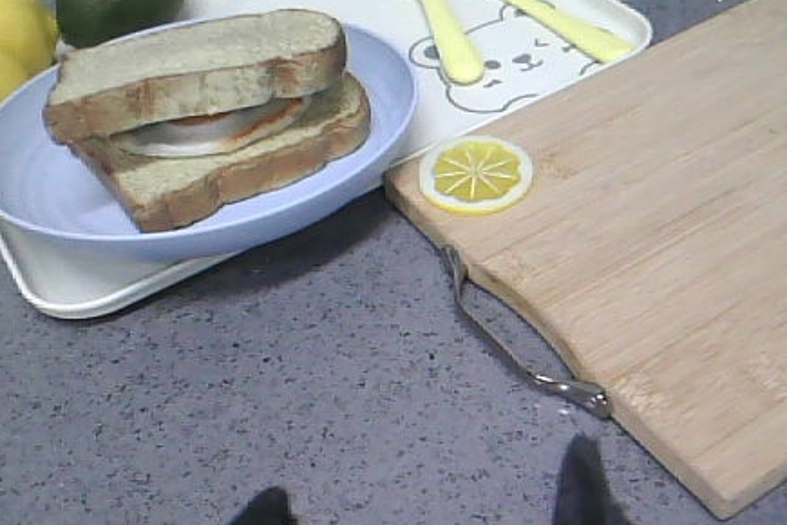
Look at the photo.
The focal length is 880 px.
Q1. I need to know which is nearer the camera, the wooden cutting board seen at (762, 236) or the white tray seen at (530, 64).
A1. wooden cutting board

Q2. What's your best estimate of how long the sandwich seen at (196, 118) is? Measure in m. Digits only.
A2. 0.148

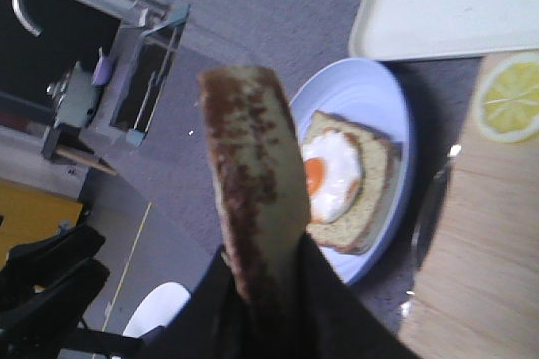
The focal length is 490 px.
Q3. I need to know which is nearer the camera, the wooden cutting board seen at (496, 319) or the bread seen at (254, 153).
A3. bread

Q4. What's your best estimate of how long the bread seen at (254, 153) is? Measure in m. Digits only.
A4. 0.052

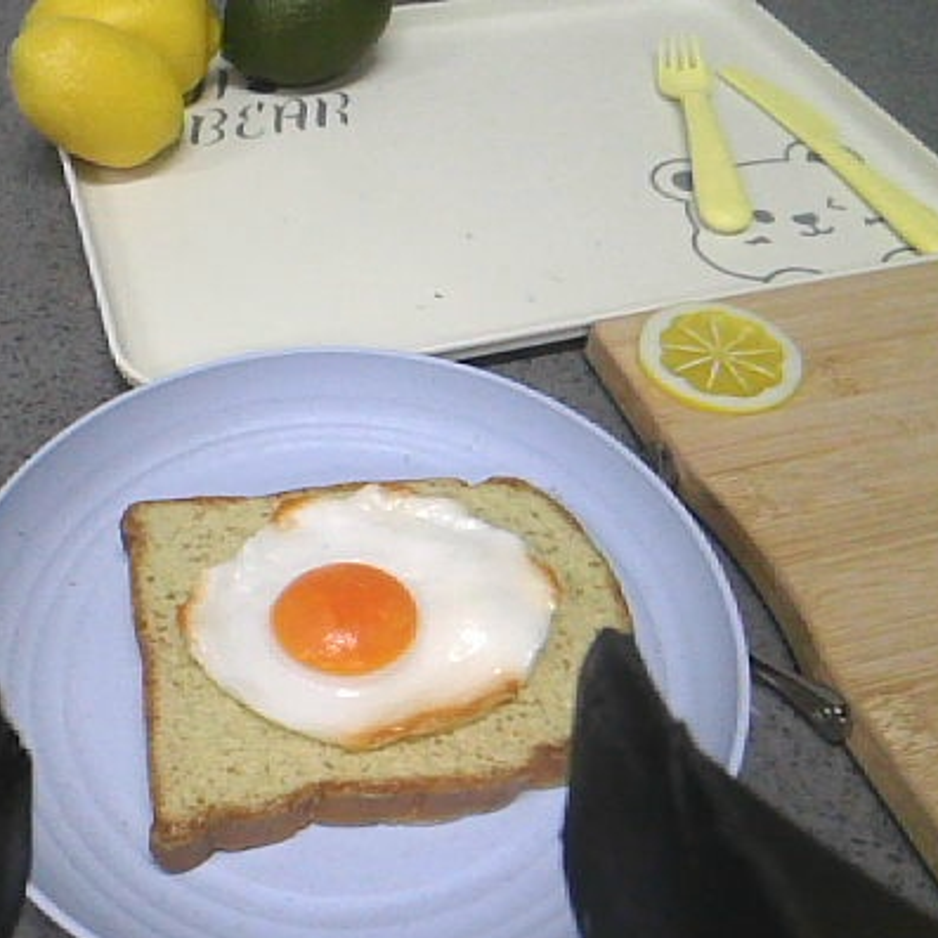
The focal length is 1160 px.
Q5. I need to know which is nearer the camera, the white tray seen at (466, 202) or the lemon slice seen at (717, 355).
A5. lemon slice

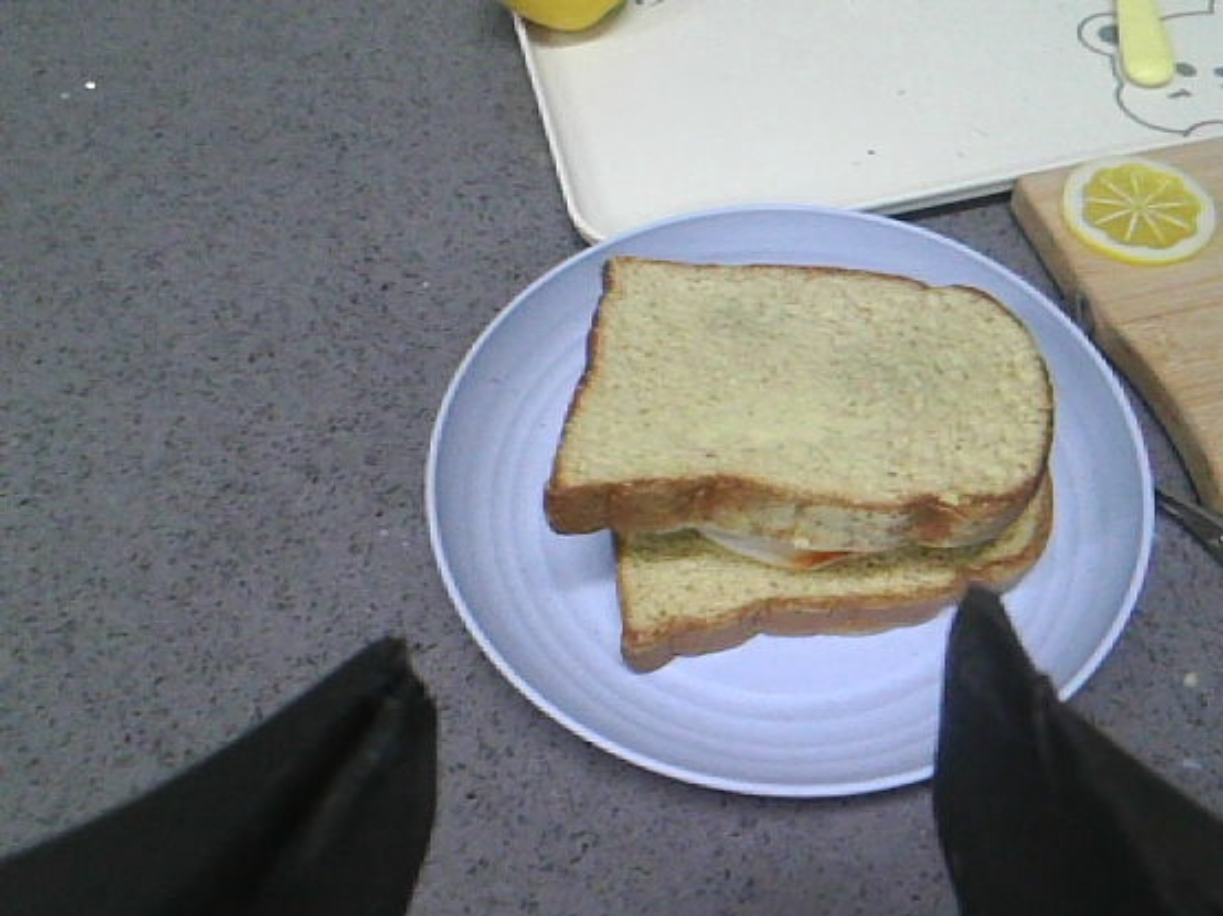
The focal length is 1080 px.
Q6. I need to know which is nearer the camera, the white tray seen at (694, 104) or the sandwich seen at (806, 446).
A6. sandwich

